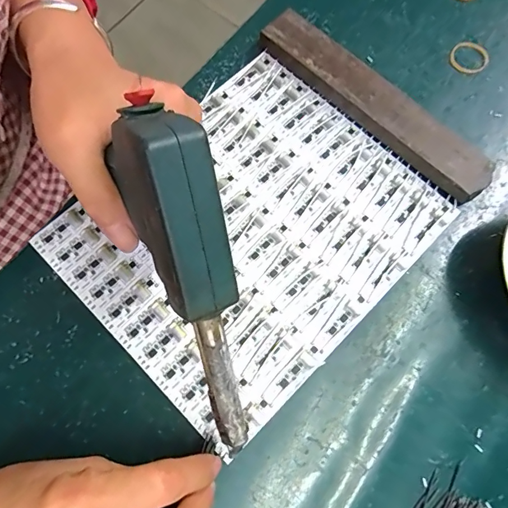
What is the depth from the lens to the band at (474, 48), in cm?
32.9
